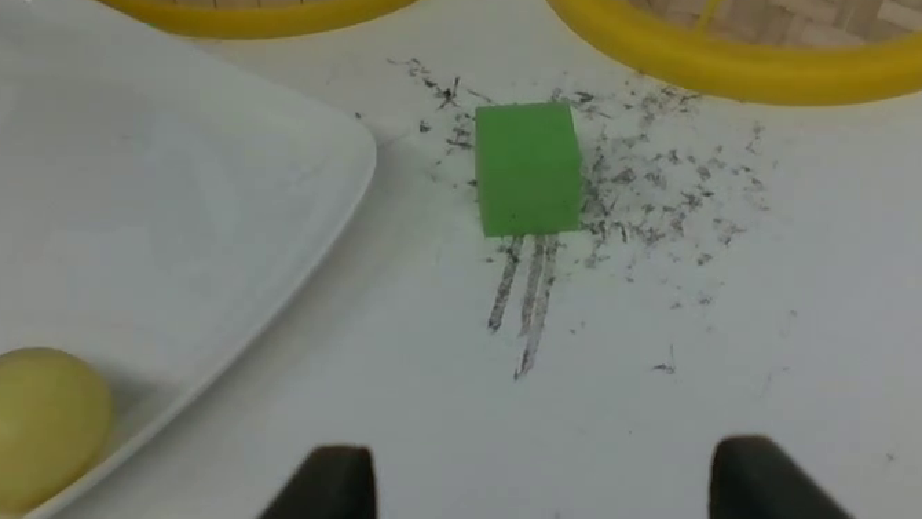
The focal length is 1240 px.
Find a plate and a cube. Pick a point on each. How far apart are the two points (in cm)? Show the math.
Plate: at (19, 179), depth ≈ 46.4 cm
Cube: at (527, 145), depth ≈ 43.8 cm
Difference in the image plane ≈ 18.8 cm
Depth difference = 46.4 − 43.8 = 2.6 cm
Distance = √(difference in the image plane² + depth difference²) = √(18.8² + 2.6²) = 19.0 cm
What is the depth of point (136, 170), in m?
0.469
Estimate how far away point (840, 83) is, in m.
0.502
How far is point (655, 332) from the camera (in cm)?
42.1
